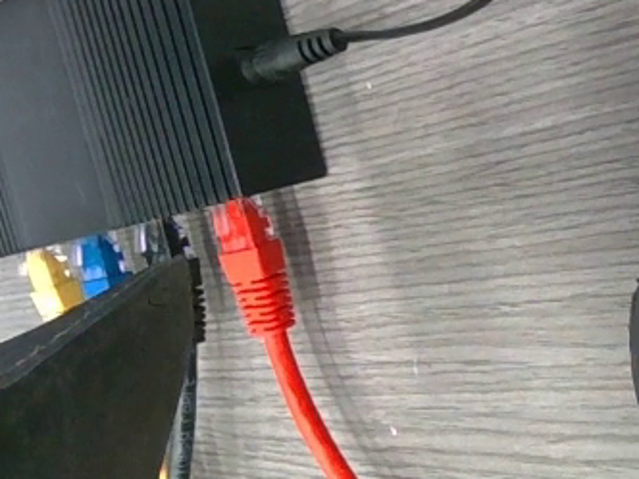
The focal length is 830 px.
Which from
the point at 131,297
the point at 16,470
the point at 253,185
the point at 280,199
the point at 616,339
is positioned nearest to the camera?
the point at 16,470

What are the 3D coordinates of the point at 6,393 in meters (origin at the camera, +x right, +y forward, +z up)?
(-0.033, 0.093, -0.016)

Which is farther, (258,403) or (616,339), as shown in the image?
(258,403)

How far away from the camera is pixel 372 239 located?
19.6cm

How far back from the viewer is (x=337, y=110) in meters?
0.194

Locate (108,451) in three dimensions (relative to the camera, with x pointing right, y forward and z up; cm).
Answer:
(-2.8, 11.8, -2.8)

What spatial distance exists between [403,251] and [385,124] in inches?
1.16

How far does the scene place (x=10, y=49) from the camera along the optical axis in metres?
0.224

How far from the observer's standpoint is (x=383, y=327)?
0.201m

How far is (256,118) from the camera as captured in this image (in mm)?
184

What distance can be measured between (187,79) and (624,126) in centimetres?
9.2

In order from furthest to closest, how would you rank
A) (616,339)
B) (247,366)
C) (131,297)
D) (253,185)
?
(247,366) → (253,185) → (616,339) → (131,297)

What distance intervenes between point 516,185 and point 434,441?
6.8cm

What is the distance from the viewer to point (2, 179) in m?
0.241

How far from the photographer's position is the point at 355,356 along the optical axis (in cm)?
20.9

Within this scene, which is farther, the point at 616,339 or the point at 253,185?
the point at 253,185

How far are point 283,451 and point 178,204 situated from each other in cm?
8.0

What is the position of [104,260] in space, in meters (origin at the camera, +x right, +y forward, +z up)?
(-0.057, 0.234, -0.005)

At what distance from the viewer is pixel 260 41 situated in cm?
18.7

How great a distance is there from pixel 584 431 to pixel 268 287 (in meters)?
0.078

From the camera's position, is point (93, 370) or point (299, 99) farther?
point (299, 99)

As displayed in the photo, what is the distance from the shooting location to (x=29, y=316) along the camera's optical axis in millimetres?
303

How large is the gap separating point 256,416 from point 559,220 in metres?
0.112
